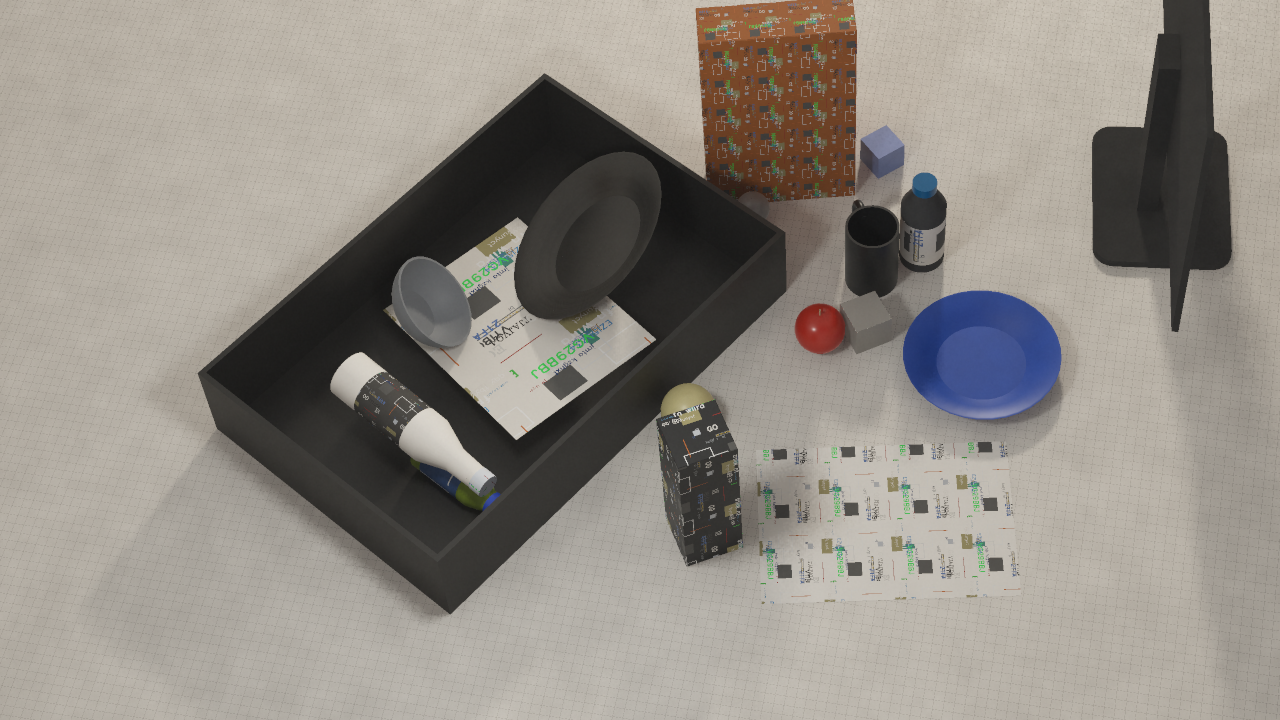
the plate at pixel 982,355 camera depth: 10 ft
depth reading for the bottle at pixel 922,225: 10 ft
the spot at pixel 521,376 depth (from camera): 10 ft
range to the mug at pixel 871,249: 10 ft
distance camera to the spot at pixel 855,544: 10 ft
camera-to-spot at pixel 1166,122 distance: 10 ft
